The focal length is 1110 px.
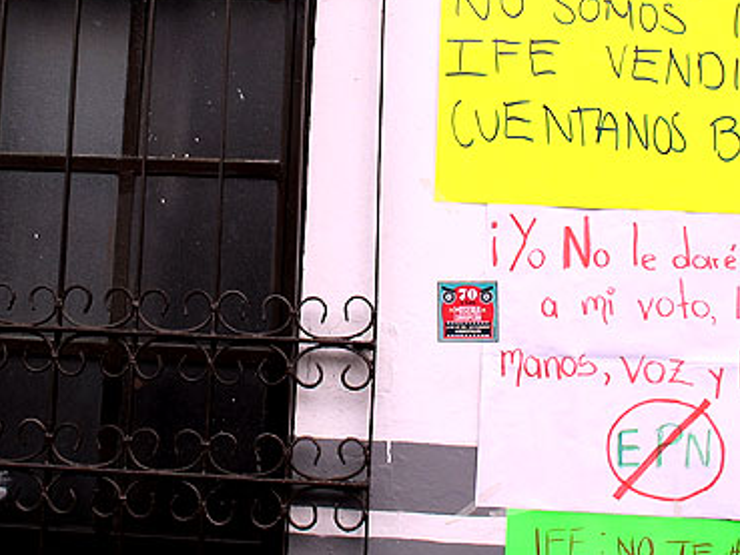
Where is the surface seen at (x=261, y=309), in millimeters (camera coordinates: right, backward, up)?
(-322, -3292, -94)

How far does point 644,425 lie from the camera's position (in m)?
3.22

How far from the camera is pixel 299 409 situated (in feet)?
10.5

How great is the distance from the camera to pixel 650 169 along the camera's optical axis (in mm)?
3228

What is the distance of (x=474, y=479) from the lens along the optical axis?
320 centimetres

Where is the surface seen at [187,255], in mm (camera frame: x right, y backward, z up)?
(-550, -3325, 66)

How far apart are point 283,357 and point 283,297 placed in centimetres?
18

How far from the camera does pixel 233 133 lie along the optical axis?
3.34 metres

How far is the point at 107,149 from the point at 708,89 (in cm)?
178

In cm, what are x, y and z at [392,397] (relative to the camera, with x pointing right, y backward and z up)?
(6, -320, -34)

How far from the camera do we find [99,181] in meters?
3.36

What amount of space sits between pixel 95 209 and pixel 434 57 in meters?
1.12

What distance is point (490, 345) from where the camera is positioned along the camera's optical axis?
3.21 metres

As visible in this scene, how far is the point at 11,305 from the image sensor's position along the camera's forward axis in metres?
3.27

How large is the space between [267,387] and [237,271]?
36 centimetres

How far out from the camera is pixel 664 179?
323 cm

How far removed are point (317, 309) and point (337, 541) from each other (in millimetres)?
649

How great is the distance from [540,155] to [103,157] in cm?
130
